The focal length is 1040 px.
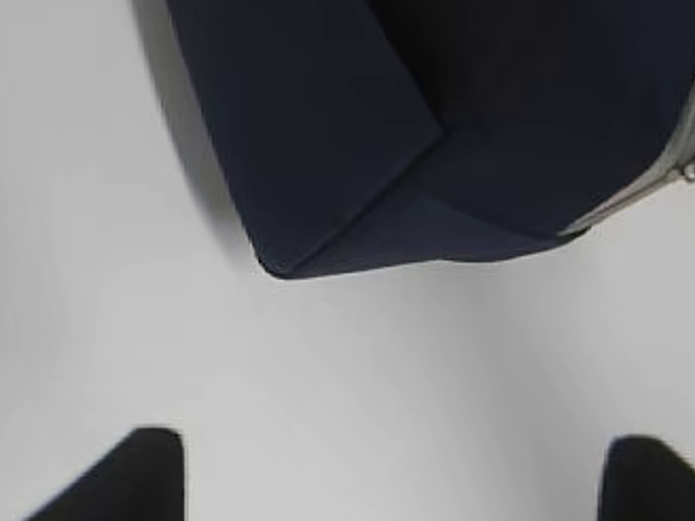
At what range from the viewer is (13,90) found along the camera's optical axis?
1.327 feet

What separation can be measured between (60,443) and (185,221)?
0.096m

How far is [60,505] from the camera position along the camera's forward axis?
0.316 ft

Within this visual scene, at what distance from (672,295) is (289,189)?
217mm

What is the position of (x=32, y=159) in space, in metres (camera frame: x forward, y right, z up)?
(0.401, -0.119, 0.038)

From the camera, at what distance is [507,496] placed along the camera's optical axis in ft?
1.404

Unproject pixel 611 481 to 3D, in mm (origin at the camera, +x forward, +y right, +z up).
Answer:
(112, 29, -24)

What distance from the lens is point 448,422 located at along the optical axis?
428 millimetres

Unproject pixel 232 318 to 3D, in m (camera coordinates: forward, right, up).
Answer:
(0.410, -0.045, -0.023)

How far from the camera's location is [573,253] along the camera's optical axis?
18.19 inches

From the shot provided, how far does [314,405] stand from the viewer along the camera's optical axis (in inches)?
16.24

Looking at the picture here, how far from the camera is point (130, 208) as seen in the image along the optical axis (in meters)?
0.408

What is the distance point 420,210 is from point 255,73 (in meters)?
0.071

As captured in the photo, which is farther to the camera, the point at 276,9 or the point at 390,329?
the point at 390,329

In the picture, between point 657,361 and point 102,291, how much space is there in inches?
9.57

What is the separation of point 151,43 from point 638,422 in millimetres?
262

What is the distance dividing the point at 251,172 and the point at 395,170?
83mm

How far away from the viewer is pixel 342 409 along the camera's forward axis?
1.362 feet

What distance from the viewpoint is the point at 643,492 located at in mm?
102

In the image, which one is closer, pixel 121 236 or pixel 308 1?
pixel 308 1

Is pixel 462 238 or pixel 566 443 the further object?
pixel 566 443
